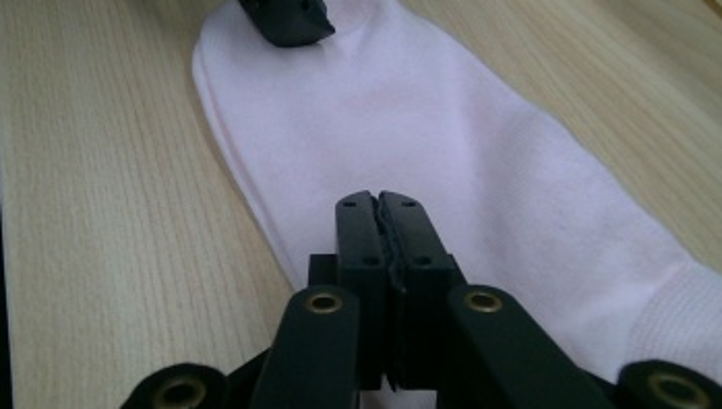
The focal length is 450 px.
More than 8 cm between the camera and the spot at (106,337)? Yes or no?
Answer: yes
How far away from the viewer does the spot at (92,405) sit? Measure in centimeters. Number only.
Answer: 9.3
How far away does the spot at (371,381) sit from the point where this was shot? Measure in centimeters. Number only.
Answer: 7.0
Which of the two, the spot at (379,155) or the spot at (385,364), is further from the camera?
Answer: spot at (379,155)
